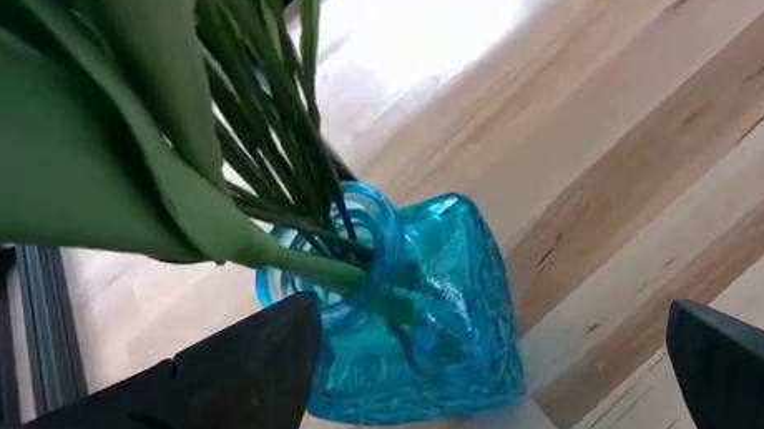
Which way should you move, and how far in each direction, so you point directly at the blue vase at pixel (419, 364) (inches)? Count right and up as positive.
[-0.8, -1.7]
How far away along the pointing direction is the blue vase from the gripper fingertips (inches)?
2.0
